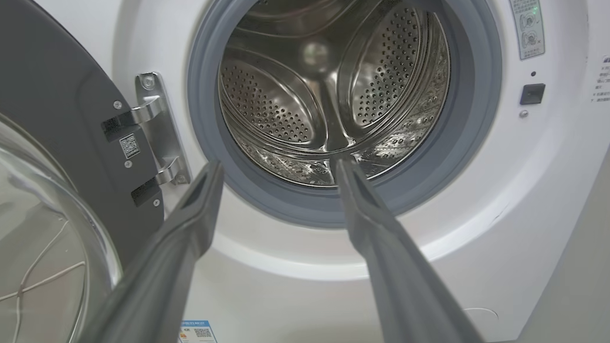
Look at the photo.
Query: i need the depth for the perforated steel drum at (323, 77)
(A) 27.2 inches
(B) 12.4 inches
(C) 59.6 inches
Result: (A)
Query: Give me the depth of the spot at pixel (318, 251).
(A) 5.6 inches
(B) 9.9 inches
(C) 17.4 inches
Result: (C)
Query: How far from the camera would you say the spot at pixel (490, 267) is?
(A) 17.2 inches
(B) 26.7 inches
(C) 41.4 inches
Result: (A)
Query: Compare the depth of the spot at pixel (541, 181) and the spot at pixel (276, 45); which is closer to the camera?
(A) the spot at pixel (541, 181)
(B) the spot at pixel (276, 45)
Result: (A)
